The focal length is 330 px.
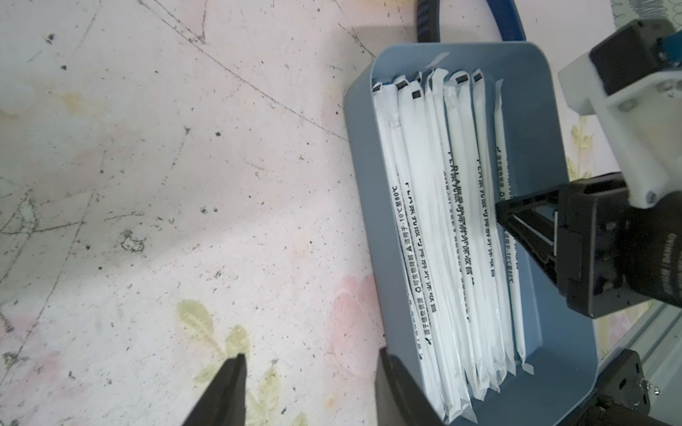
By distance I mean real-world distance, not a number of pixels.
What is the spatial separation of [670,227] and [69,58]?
0.319 meters

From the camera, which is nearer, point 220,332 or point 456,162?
point 220,332

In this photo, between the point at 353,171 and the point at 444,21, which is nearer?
the point at 353,171

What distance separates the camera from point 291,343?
0.209 metres

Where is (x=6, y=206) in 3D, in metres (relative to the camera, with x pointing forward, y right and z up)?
(0.137, -0.152, 0.003)

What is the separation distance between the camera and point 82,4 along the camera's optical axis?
0.494 ft

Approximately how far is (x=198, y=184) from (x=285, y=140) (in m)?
0.059

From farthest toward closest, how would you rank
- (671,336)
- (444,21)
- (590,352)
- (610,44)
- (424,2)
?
1. (671,336)
2. (590,352)
3. (444,21)
4. (424,2)
5. (610,44)

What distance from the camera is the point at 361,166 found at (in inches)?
8.74

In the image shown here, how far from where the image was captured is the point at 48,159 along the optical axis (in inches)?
5.70

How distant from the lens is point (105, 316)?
0.158m

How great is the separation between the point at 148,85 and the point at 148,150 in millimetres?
33

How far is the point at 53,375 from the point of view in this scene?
0.485 ft

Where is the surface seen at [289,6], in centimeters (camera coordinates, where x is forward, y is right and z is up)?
(20.8, -3.5, 12.7)

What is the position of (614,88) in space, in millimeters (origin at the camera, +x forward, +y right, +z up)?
(201, 156, 68)

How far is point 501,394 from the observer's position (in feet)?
0.956

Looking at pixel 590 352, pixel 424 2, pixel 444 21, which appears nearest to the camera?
pixel 424 2

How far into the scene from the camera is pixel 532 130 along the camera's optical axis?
29.8cm

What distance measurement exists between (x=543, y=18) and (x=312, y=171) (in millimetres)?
314

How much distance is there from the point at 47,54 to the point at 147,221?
88mm

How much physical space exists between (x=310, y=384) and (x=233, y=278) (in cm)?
8.2

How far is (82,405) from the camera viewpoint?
0.154 m

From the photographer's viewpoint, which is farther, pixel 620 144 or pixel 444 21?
pixel 444 21
